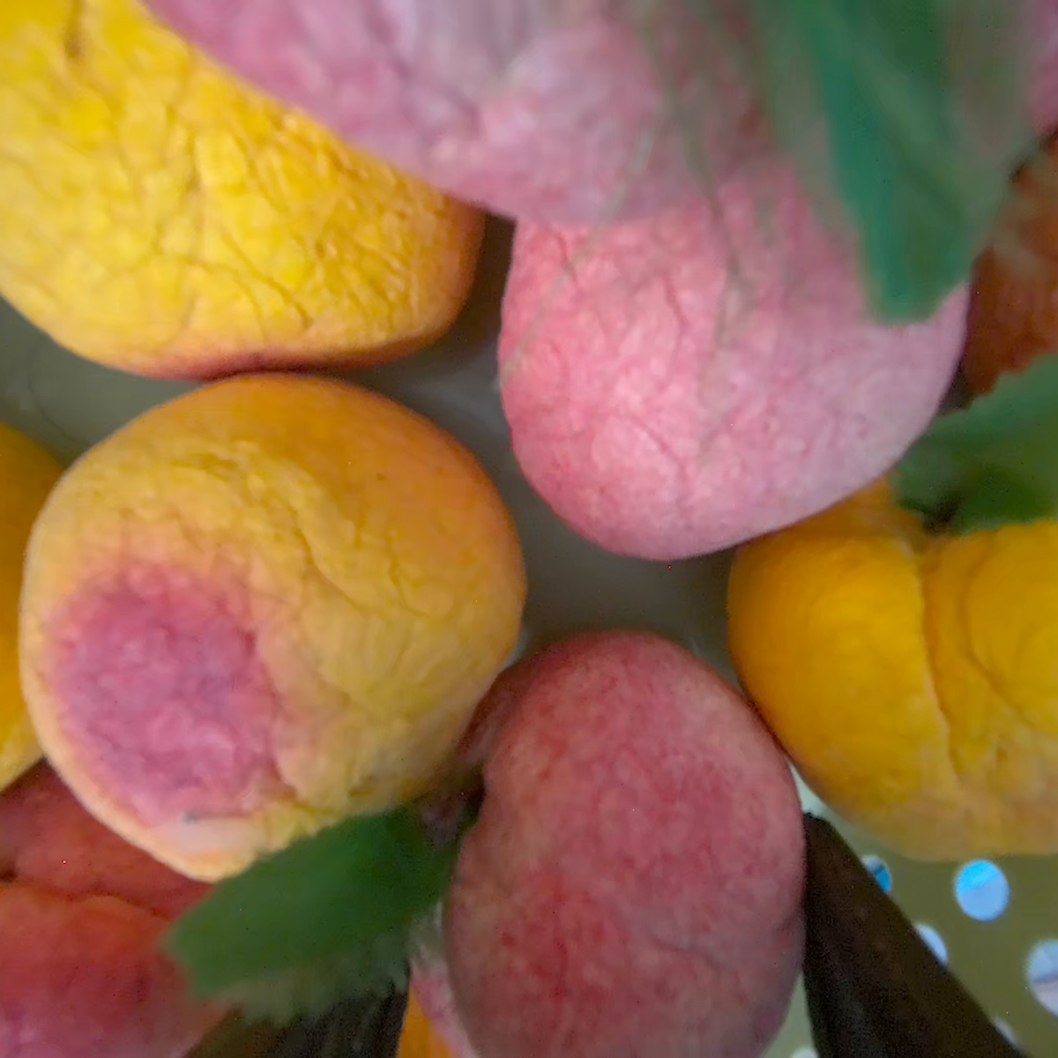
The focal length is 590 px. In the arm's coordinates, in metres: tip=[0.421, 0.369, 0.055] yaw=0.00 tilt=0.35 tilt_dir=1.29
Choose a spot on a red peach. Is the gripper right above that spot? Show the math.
Red peach: at (623, 823)
Going straight down, the gripper lands at: (611, 855)
Error right in the picture ≈ -0.002 m
Error up in the picture ≈ 0.021 m
Picture right, in the arm's axes = (cos(yaw), sin(yaw)) = (cos(0.00), sin(0.00)) = (1.000, 0.000)
Picture up, in the arm's axes = (-sin(yaw), cos(yaw)) = (0.000, 1.000)
Move = error right · picture right + error up · picture up = -0.002 · (1.000, 0.000) + 0.021 · (0.000, 1.000) = (-0.002, 0.021) m
New position = tip + move = (0.421, 0.369) + (-0.002, 0.021) = (0.419, 0.390) m
Distance to move = √((-0.002)² + 0.021²) = 0.021 m
Lined up (within 0.02 m)? 0.021 ≥ 0.02, so no
